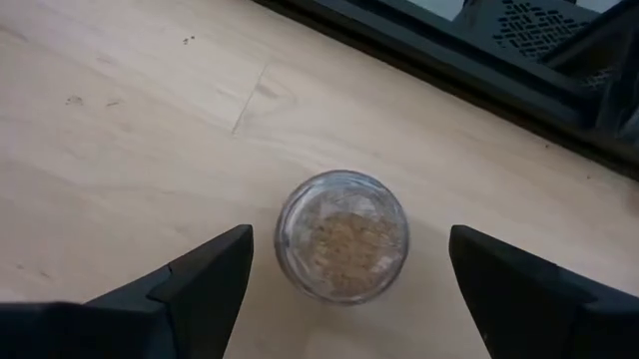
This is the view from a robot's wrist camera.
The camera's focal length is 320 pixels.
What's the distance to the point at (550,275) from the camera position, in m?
0.068

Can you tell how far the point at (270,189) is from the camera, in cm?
14.2

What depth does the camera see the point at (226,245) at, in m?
0.086

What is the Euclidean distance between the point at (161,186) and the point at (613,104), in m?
0.193

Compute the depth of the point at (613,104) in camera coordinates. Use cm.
13.3

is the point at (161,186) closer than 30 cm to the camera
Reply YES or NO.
YES

